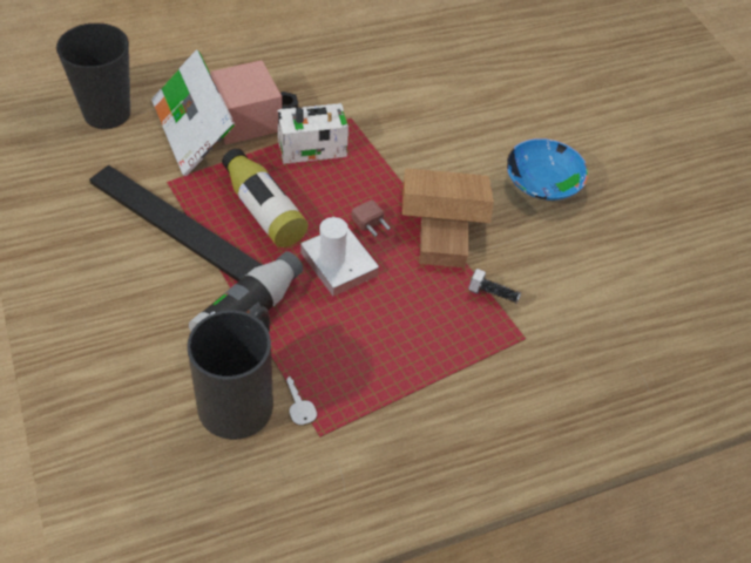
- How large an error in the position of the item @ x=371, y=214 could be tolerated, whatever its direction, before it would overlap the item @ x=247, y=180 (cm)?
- 5.9 cm
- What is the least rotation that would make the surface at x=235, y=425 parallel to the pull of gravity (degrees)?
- 0°
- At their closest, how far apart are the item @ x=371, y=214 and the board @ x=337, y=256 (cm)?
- 1.8 cm
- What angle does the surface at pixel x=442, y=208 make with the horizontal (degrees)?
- 65°
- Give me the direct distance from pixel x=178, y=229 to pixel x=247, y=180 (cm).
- 9.8 cm
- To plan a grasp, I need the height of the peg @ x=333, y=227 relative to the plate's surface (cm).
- 5.3 cm
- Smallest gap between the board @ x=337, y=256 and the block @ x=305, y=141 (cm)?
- 12.7 cm
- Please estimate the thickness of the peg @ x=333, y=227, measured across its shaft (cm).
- 3.0 cm
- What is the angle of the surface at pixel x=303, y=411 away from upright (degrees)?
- 89°
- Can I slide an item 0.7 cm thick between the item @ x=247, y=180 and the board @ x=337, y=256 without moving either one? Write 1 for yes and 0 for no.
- 1
